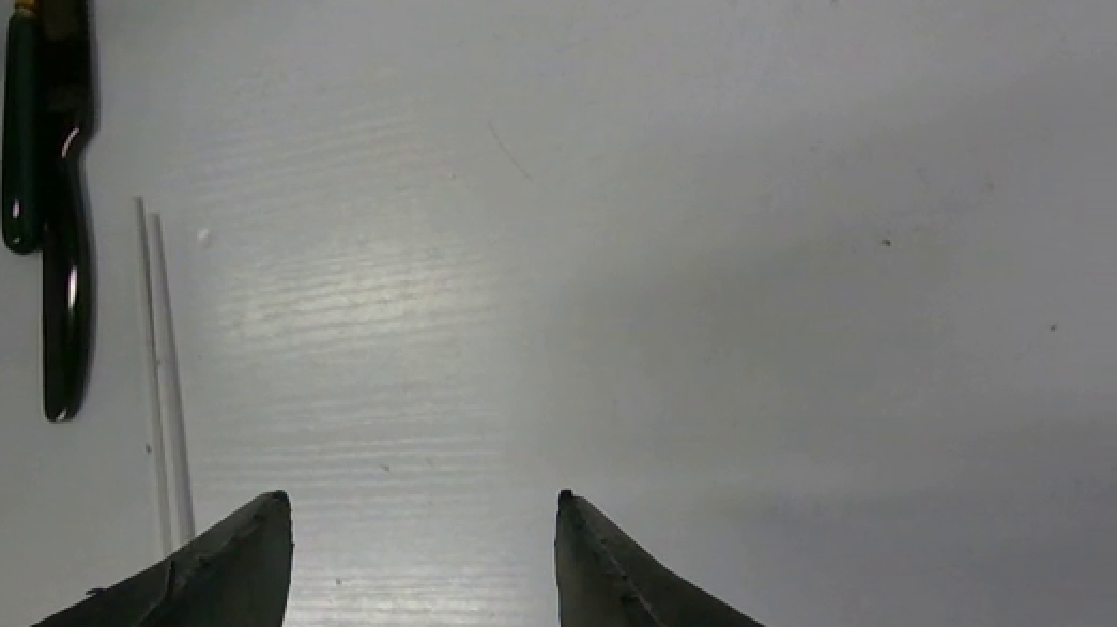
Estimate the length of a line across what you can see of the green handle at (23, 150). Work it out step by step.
True size ≈ 8.4 cm
Endpoints: (20, 253), (28, 11)
Size in pixels = sqrt((28 - 20)^2 + (253 - 11)^2) = 242 px
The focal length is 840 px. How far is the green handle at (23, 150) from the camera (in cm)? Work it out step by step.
Distance = focal length * true size / size in pixels = 840 * 8.4 / 242 = 29.2 cm
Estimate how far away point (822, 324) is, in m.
0.242
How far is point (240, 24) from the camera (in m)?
0.278
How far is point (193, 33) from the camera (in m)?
0.282
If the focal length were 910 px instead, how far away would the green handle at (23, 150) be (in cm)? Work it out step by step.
Distance = focal length * true size / size in pixels = 910 * 8.4 / 242 = 31.6 cm
